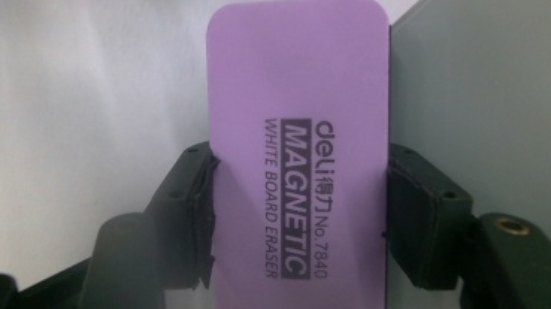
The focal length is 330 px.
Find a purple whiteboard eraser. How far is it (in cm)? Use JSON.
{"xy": [299, 51], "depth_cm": 7.9}
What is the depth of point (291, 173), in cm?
8.0
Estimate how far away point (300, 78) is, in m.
0.079
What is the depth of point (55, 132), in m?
0.143
